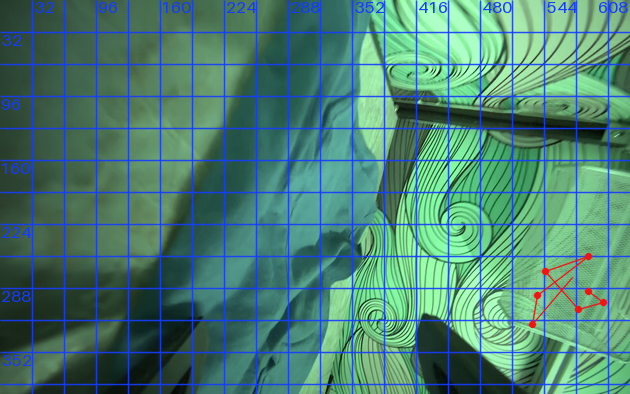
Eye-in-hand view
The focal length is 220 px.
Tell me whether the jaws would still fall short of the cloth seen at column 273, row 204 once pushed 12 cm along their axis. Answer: No
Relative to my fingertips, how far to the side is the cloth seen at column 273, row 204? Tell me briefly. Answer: About 2.2 cm to the left.
